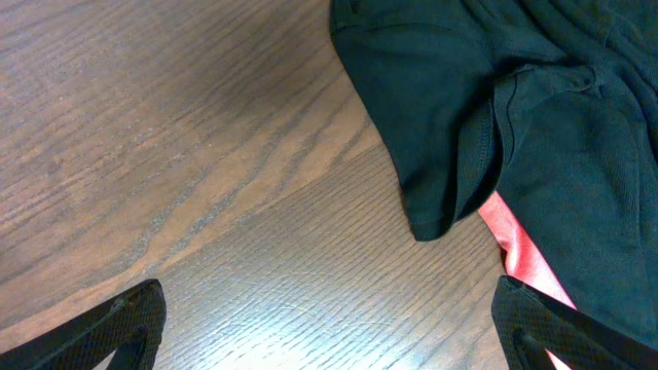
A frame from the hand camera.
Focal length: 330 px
The end effector points straight at the black garment at (506, 85) after shifting 12.7 cm right and 3.7 cm up.
The left-right offset of the red-pink cloth at (526, 266) with respect to the end effector is 15.1 cm right.
To be level with the black garment at (506, 85), the gripper must still advance 17.2 cm.
The axial distance from the jaws to the red-pink cloth at (526, 266) is 13.1 cm.
